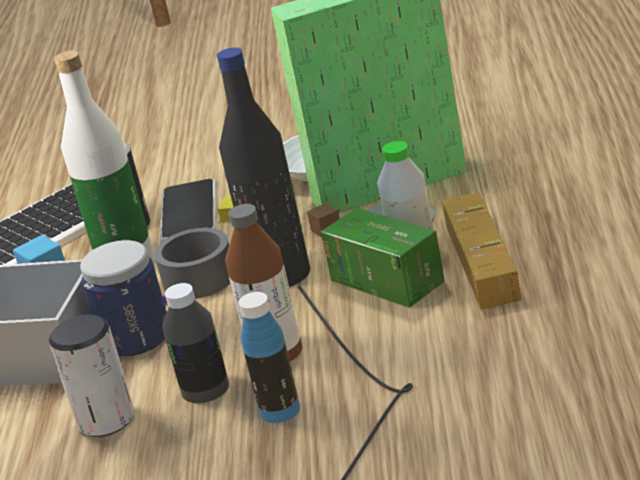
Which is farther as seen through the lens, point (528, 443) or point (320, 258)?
point (320, 258)

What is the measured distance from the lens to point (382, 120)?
193.8 centimetres

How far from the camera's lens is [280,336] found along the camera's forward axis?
5.107 feet

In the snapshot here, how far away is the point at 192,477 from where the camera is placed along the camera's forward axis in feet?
5.050

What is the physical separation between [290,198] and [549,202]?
1.120 feet

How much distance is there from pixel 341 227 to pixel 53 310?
0.376m

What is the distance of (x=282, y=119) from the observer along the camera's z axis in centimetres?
227.0

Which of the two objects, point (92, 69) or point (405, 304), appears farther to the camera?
point (92, 69)

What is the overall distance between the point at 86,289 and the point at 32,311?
0.157 metres

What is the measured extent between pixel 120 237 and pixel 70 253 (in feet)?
0.496

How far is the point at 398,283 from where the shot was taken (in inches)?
68.26

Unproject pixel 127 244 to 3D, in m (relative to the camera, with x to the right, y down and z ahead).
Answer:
(-0.227, 0.005, 1.763)

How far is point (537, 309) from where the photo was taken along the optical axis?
1.690 metres

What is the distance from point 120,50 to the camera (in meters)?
2.658

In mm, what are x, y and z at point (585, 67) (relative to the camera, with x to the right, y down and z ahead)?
(396, -257, 2229)

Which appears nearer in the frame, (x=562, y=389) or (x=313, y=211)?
(x=562, y=389)

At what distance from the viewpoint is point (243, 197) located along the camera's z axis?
5.830ft
